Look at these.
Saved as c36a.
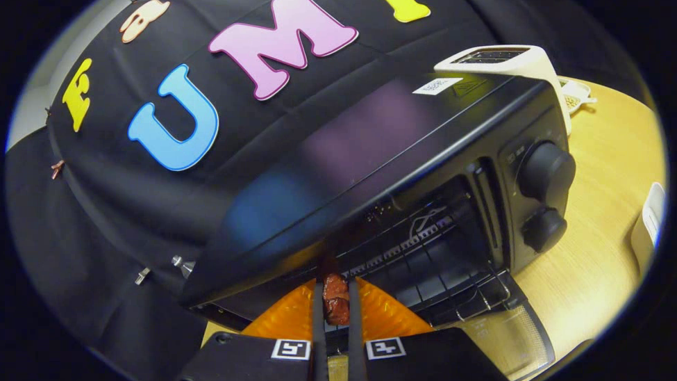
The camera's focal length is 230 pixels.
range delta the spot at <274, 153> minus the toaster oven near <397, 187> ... 532 millimeters
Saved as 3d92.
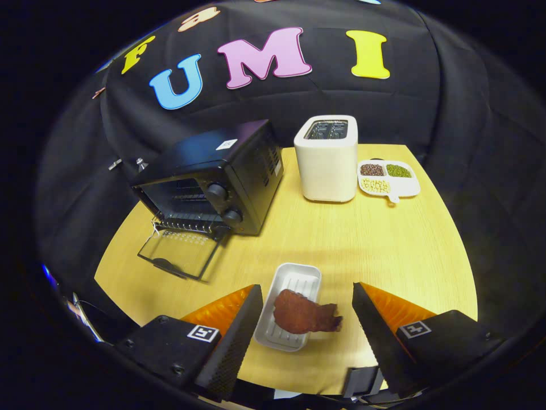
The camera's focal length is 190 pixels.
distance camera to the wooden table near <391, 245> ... 269 millimeters
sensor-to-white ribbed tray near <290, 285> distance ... 263 millimeters
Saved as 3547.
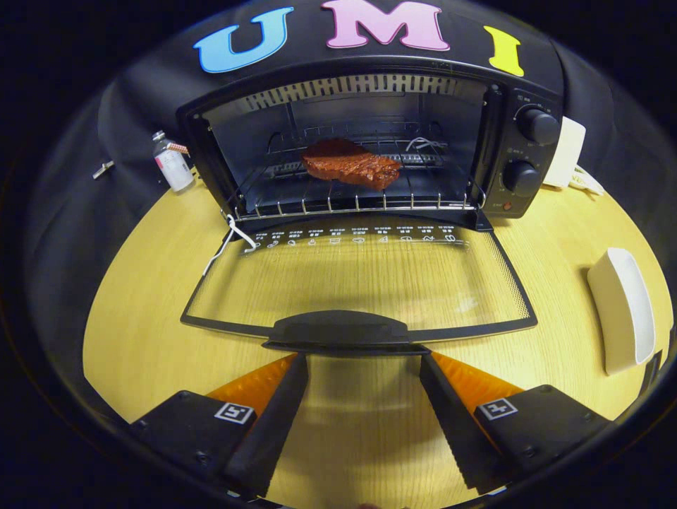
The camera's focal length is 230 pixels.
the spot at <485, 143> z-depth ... 141 millimeters
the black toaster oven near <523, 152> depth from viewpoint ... 131 millimeters
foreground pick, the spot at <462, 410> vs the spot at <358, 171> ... the spot at <462, 410>
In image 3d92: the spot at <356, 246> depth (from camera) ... 291 millimeters
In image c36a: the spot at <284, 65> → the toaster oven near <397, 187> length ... 604 millimeters
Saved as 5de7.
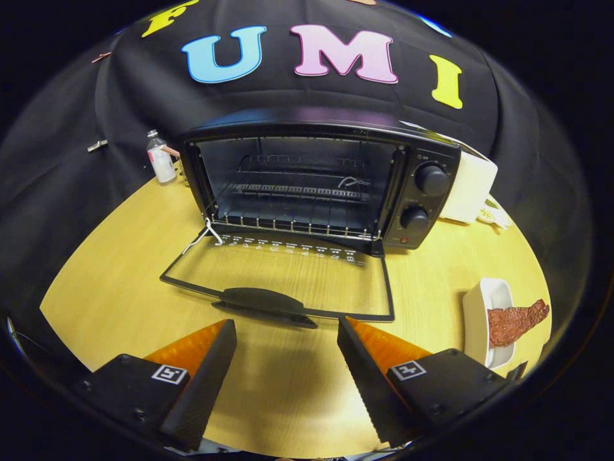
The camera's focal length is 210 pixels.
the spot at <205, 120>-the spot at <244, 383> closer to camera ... the spot at <244, 383>
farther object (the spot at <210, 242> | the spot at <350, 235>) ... the spot at <210, 242>
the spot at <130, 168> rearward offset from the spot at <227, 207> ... 300 millimeters
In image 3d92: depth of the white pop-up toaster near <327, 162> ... 328 millimeters
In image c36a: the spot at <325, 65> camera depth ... 527 millimeters
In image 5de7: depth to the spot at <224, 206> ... 310 millimeters
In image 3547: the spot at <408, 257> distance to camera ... 206 millimeters
